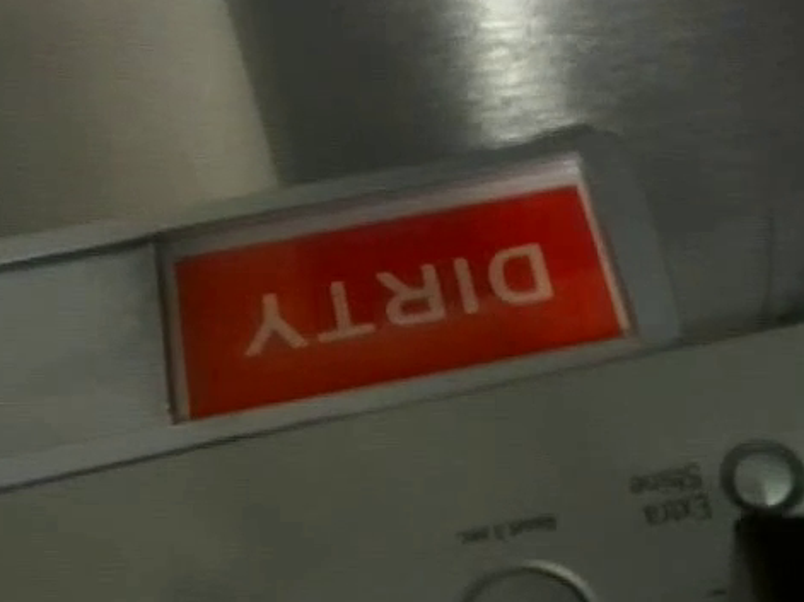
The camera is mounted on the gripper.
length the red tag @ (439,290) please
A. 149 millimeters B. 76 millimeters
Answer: B
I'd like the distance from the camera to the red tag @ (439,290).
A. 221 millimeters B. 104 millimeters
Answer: A
